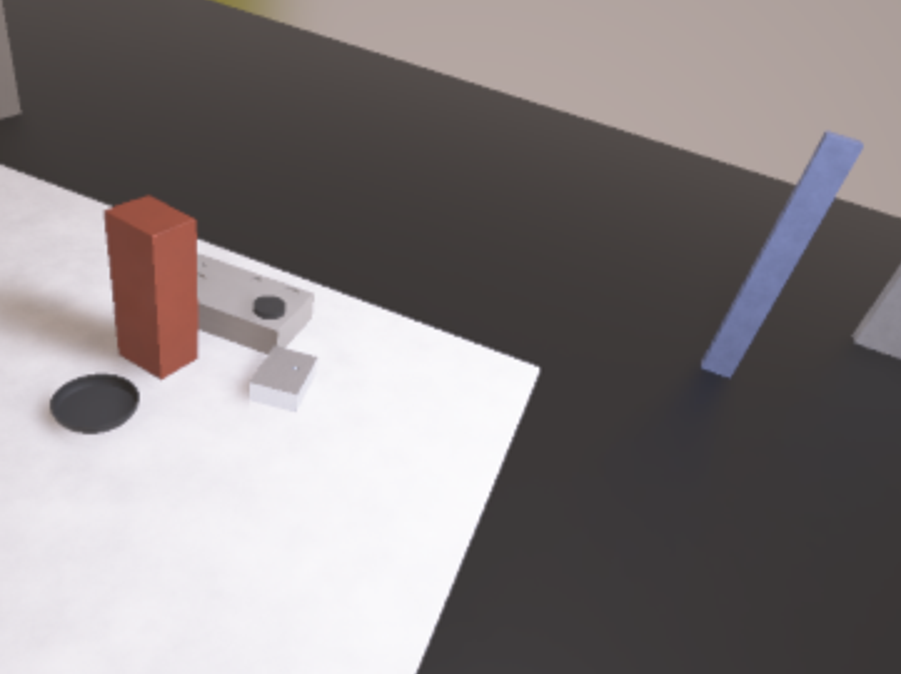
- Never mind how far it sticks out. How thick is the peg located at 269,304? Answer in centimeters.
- roughly 4 centimeters
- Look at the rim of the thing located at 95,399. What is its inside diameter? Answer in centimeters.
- roughly 8 centimeters
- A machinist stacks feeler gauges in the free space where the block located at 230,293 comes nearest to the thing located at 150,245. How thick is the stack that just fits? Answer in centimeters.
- roughly 3 centimeters
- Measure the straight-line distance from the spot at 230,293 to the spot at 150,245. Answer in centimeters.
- roughly 20 centimeters
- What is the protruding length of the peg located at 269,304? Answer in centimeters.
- roughly 1 centimeter
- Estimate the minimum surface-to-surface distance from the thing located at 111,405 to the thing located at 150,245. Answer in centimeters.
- roughly 3 centimeters
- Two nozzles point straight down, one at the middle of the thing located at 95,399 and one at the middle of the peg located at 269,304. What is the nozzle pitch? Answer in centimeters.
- roughly 23 centimeters
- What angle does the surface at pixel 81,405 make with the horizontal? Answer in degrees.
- roughly 1°
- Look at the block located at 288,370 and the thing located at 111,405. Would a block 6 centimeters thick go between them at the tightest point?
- yes
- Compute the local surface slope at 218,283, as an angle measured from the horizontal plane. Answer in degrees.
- roughly 1°
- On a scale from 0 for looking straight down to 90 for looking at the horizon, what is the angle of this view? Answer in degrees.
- roughly 55°
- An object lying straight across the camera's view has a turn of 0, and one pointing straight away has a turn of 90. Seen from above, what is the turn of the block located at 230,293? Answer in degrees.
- roughly 17°
